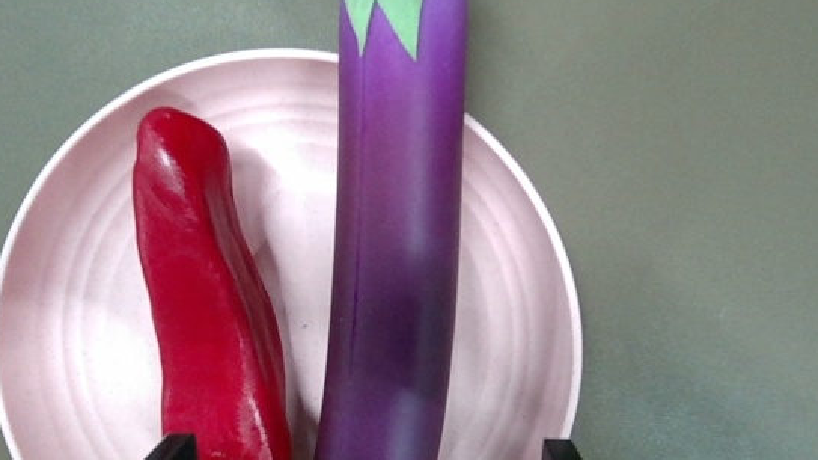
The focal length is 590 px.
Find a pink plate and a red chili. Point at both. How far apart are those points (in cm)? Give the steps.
Pink plate: pixel (70, 337), depth ≈ 21.1 cm
Red chili: pixel (205, 337), depth ≈ 17.9 cm
Gap in the image plane ≈ 6.1 cm
Depth gap = 21.1 − 17.9 = 3.2 cm
Distance = √(gap in the image plane² + depth gap²) = √(6.1² + 3.2²) = 6.9 cm
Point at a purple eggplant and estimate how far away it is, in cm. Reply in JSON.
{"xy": [395, 258], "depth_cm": 15.9}
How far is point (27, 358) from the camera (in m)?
0.20
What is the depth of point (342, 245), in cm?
16.7
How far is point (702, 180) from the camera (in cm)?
21.2
